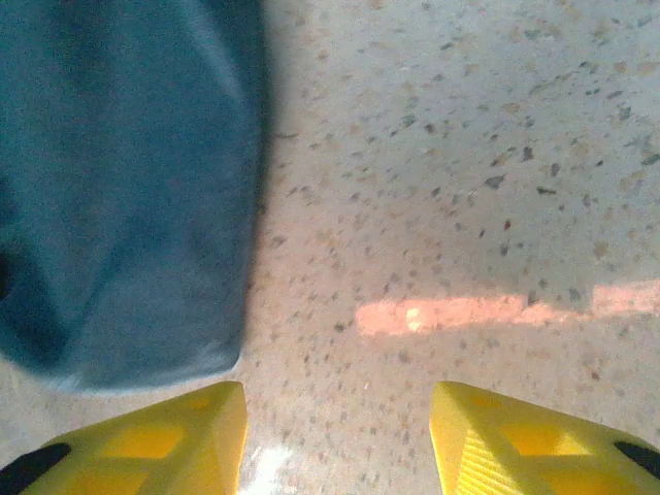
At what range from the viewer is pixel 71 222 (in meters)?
0.140

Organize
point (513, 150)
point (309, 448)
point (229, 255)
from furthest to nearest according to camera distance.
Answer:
1. point (309, 448)
2. point (229, 255)
3. point (513, 150)

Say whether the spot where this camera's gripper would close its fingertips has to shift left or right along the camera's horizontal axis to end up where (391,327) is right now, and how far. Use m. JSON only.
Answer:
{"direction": "right", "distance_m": 0.018}

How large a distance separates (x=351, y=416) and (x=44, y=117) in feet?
0.487

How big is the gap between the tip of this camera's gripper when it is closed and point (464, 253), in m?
0.052

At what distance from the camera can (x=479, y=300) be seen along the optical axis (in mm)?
115

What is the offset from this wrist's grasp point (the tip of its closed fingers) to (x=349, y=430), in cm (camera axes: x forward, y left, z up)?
(6.8, -0.6, -3.7)

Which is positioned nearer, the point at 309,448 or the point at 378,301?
the point at 378,301

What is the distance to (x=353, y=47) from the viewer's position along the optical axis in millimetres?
102

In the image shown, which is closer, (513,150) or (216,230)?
(513,150)

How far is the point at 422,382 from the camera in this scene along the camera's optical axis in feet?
0.444

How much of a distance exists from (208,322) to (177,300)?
0.55 inches

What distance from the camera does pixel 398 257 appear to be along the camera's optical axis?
0.121 meters

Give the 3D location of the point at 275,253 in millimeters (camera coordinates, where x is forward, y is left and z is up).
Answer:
(140, 19, -1)

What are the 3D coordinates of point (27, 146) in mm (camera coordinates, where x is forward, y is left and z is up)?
(130, 99, 34)

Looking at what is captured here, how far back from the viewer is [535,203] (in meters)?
0.099

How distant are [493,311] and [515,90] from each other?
59mm

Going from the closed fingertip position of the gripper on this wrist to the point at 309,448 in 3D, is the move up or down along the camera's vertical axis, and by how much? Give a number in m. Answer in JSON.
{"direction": "down", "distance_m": 0.052}

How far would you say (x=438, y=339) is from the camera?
126 millimetres

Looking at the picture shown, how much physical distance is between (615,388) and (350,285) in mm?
79

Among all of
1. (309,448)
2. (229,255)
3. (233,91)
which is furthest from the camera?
(309,448)

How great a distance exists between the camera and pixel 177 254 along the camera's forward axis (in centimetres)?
13.9

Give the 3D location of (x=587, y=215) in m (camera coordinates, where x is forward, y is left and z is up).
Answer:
(0.095, -0.061, 0.009)

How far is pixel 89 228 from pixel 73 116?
1.48 inches

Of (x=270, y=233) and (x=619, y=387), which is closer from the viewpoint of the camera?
(x=619, y=387)

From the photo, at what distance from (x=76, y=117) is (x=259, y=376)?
0.117 meters

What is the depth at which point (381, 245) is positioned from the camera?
122 mm
